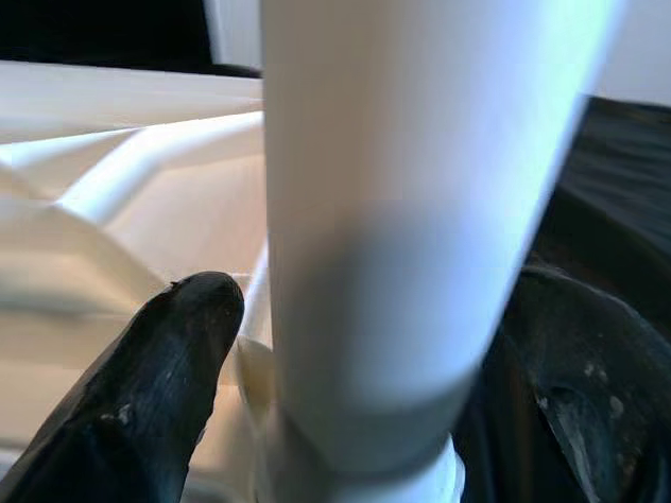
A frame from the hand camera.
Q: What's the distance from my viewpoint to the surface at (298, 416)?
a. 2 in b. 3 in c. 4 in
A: b
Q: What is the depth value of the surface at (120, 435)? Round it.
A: 2 in
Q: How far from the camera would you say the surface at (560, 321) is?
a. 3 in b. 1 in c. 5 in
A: a
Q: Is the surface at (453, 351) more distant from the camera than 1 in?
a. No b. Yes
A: b
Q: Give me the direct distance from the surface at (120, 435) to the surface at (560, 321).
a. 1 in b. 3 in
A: b
